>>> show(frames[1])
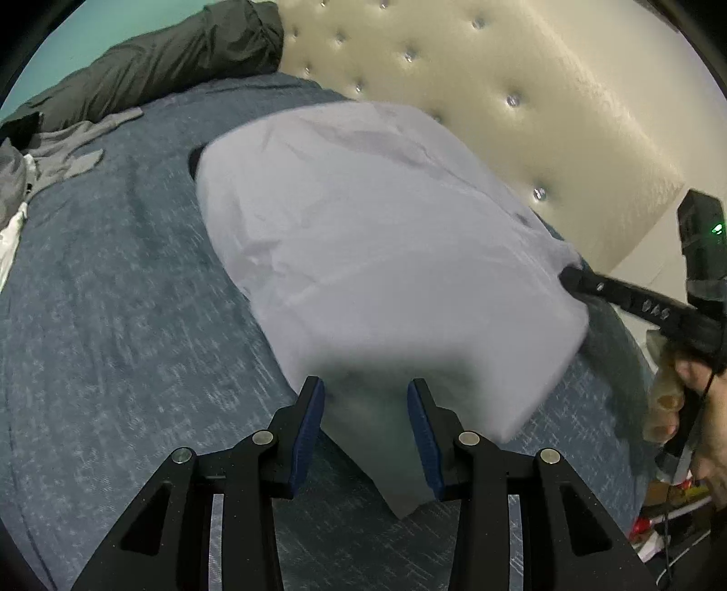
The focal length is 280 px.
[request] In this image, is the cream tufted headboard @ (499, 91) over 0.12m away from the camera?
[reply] yes
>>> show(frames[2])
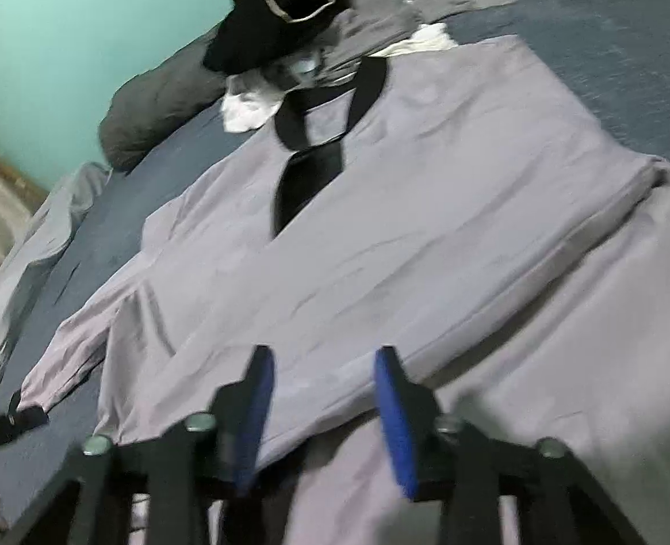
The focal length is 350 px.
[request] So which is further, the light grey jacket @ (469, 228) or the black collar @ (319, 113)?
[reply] the black collar
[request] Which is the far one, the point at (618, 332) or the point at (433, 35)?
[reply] the point at (433, 35)
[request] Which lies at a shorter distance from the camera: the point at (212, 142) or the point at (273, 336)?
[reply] the point at (273, 336)
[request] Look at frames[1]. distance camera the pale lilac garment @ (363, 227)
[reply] 0.166m
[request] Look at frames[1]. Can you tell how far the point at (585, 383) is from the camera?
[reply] 0.186m
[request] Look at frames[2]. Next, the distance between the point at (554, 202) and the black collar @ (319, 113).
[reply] 0.336m
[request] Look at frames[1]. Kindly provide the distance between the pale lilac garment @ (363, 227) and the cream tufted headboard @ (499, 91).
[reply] 0.328m
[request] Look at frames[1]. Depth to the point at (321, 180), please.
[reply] 0.184m
